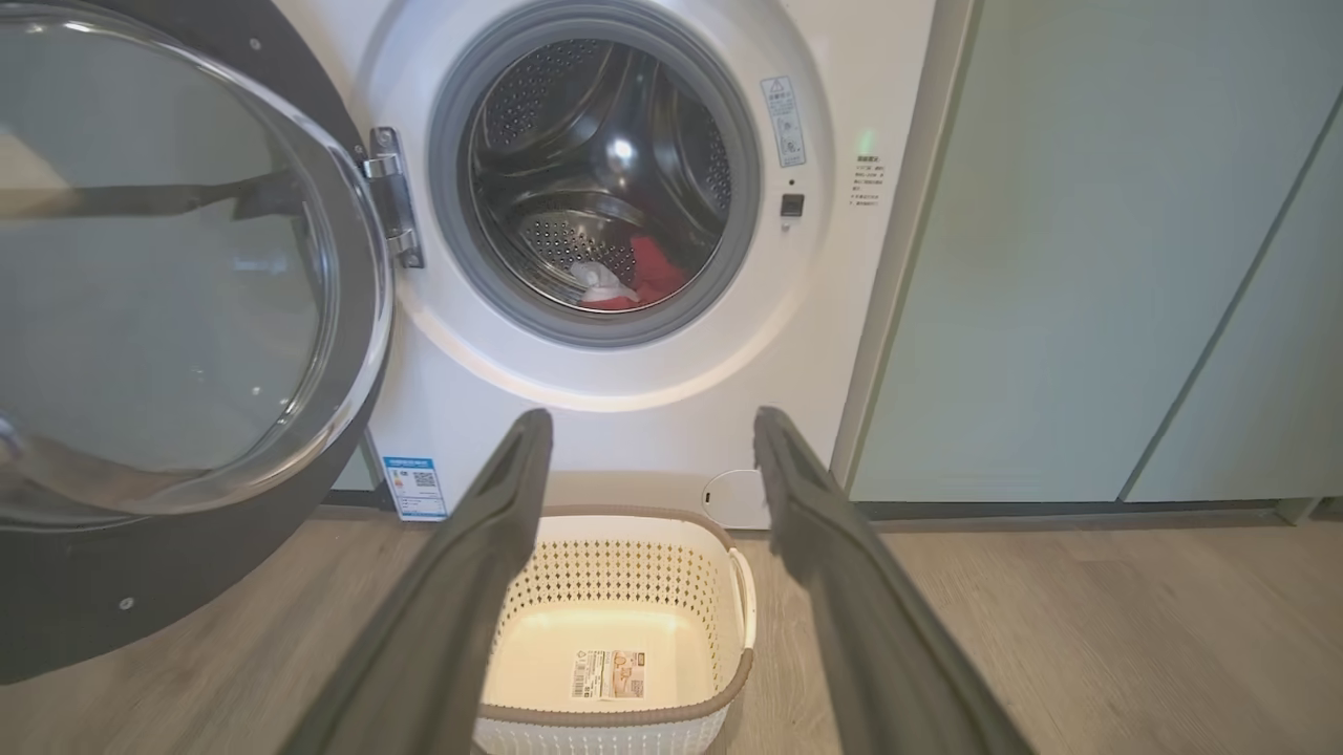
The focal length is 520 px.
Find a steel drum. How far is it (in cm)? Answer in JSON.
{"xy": [598, 178], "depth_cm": 52.4}
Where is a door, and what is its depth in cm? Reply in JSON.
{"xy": [179, 316], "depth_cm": 33.6}
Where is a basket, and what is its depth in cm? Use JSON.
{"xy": [619, 641], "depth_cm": 61.3}
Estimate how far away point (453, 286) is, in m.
0.572
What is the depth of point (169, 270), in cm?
32.4
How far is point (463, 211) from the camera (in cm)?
53.4
